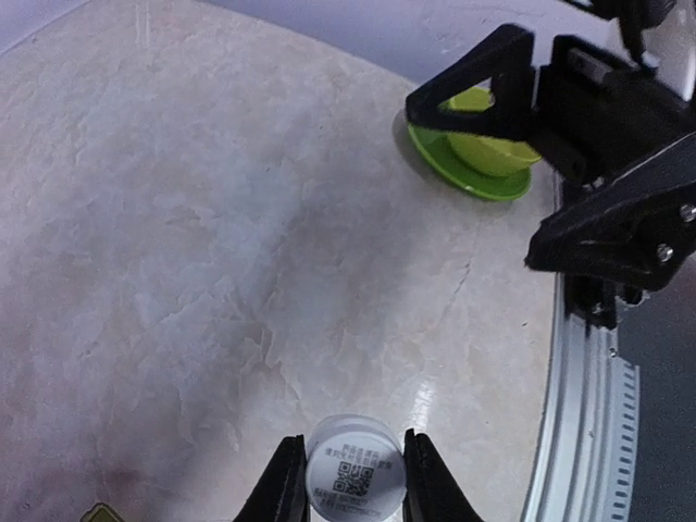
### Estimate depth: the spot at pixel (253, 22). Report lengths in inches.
Somewhere near 17.0 inches.

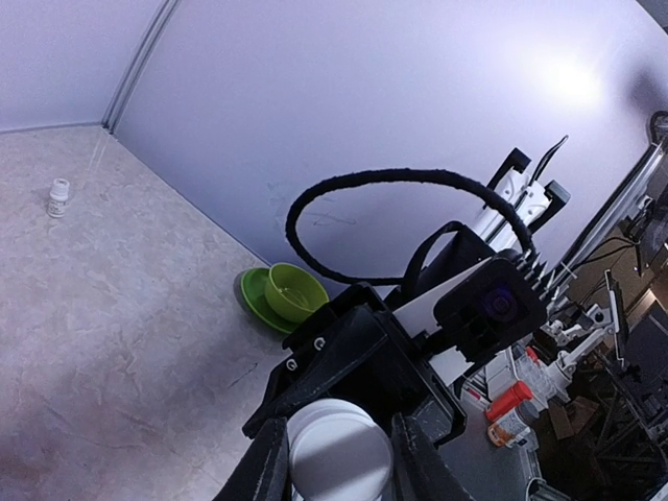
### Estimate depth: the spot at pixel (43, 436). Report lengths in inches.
Somewhere near 8.8 inches.

